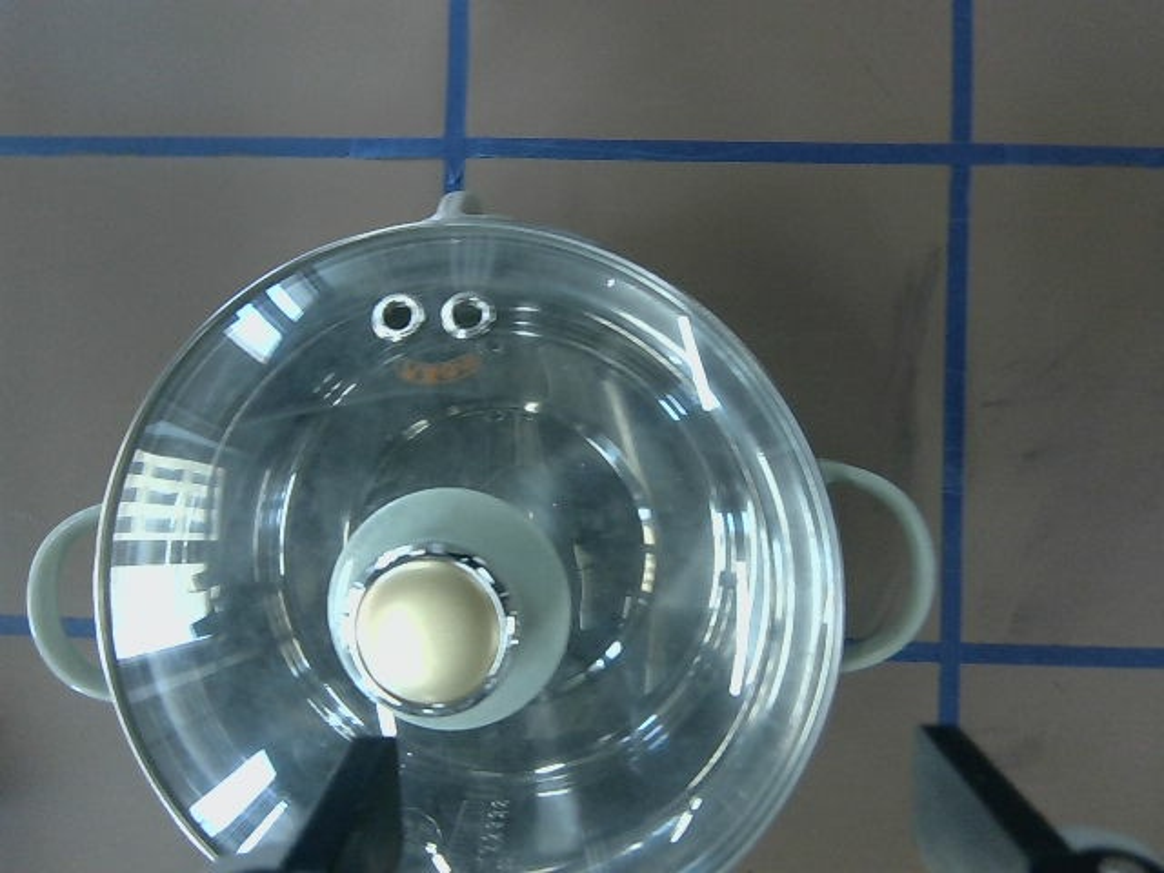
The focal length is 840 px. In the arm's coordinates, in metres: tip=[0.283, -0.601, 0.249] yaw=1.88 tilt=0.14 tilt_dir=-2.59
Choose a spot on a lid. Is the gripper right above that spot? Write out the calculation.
Lid: at (301, 464)
Where the gripper would land: (633, 597)
Error right in the picture ≈ -0.128 m
Error up in the picture ≈ 0.058 m
Picture right, in the arm's axes = (cos(yaw), sin(yaw)) = (cos(1.88), sin(1.88)) = (-0.304, 0.953)
Picture up, in the arm's axes = (-sin(yaw), cos(yaw)) = (-0.953, -0.304)
Move = error right × picture right + error up × picture up = -0.128 × (-0.304, 0.953) + 0.058 × (-0.953, -0.304) = (-0.016, -0.140) m
Goal = tip + move = (0.283, -0.601) + (-0.016, -0.140) = (0.267, -0.741) m
Length of the move = √((-0.016)² + (-0.140)²) = 0.141 m
Lined up (within 0.02 m)? 0.141 ≥ 0.02, so no
